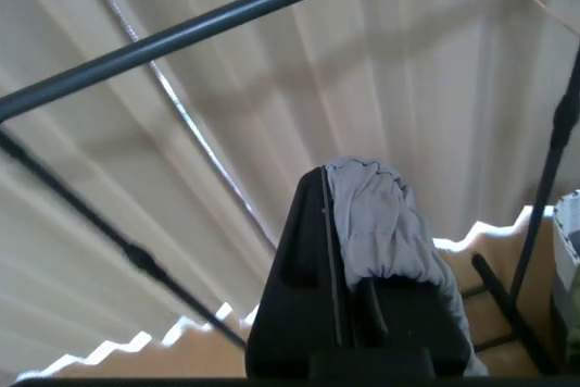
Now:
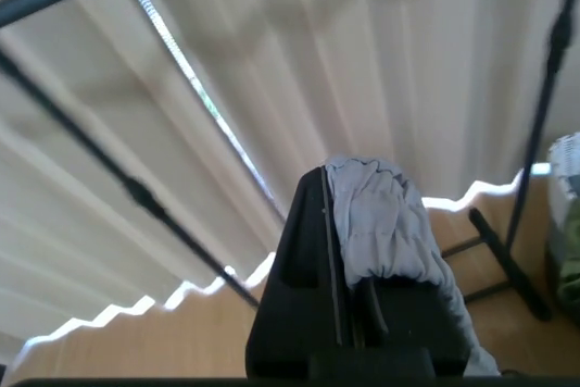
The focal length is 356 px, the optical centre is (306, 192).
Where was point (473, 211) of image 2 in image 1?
[475, 256]
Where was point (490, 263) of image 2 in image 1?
[494, 314]
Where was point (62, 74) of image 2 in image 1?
[70, 131]
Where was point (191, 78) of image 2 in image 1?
[197, 134]
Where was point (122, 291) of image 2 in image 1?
[118, 328]
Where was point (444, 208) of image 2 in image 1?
[445, 248]
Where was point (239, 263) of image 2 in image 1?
[237, 301]
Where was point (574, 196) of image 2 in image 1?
[578, 261]
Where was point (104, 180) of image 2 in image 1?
hidden
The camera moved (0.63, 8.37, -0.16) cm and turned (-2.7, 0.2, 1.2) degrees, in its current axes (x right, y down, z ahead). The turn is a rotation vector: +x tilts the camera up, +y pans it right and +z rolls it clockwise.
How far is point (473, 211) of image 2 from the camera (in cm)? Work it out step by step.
Same point in image 1: (475, 256)
Lens distortion: small
Corrected for the turn = (475, 256) rotated by (2.7, -0.2, -1.2) degrees = (473, 235)
Parallax in y = 235 - 211 = 24 px
Pixels from centre = 235 - 192 = 43 px
Depth = (focal length × move down - pixels from centre × move ahead) / parallax = (356 × 8.37 - 43 × (-0.16)) / 24 = (2979.72 - (-6.88)) / 24 = 2986.6 / 24 = 124.4 cm
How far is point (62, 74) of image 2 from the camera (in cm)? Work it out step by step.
Same point in image 1: (70, 131)
Lens distortion: small
Corrected for the turn = (70, 131) rotated by (2.7, -0.2, -1.2) degrees = (65, 118)
Parallax in y = 118 - 74 = 44 px
Pixels from centre = 118 - 192 = -74 px
Depth = (focal length × move down - pixels from centre × move ahead) / parallax = (356 × 8.37 - (-74) × (-0.16)) / 44 = (2979.72 - 11.84) / 44 = 2967.88 / 44 = 67.5 cm
